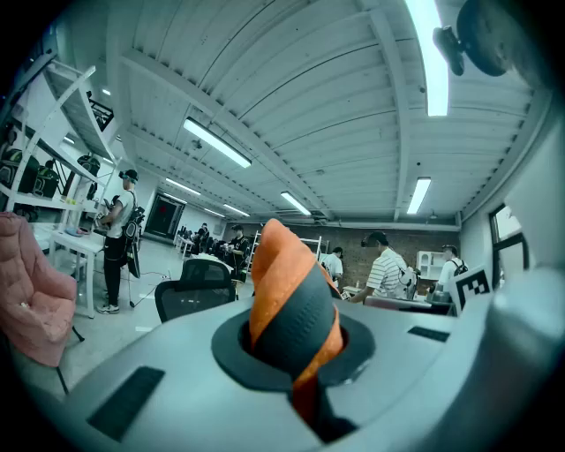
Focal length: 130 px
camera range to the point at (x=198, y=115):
1.55 metres.
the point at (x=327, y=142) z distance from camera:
1.78 metres.
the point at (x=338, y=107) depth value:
1.21 metres.
